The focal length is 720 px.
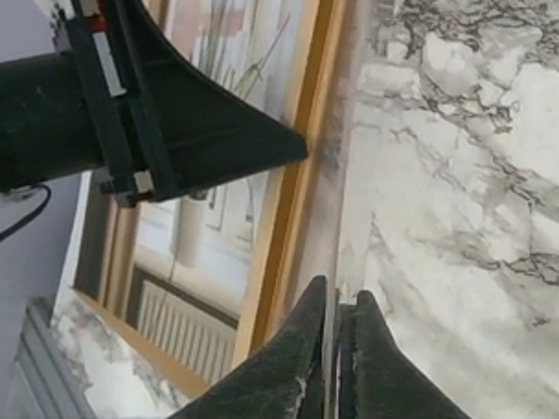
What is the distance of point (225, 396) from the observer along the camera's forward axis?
0.297ft

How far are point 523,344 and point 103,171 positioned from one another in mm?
205

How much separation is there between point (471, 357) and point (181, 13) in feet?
1.145

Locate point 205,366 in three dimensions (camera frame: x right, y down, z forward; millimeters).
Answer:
(-46, 100, 469)

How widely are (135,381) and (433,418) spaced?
50.5 centimetres

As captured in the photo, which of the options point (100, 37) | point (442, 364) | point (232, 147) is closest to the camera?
point (442, 364)

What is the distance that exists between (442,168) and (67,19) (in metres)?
0.176

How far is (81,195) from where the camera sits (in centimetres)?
67.6

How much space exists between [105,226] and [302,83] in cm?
28.5

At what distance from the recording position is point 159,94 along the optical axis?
341 millimetres

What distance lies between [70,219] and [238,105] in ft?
1.438

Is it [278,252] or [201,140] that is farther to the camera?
[278,252]

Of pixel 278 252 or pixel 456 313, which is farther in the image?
pixel 278 252

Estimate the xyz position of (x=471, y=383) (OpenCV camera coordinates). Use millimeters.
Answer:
(81, 73, 296)

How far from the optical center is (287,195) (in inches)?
15.27

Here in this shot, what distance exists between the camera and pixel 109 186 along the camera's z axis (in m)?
0.346

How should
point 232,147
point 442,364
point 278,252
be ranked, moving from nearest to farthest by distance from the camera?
point 442,364, point 232,147, point 278,252

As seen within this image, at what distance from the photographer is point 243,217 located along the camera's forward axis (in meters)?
0.445

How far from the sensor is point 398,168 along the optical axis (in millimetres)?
342

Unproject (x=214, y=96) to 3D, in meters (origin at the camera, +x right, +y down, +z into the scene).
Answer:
(-0.031, -0.054, 0.354)

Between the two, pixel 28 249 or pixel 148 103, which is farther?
pixel 28 249

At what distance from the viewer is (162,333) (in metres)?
0.519

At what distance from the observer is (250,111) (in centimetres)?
36.3
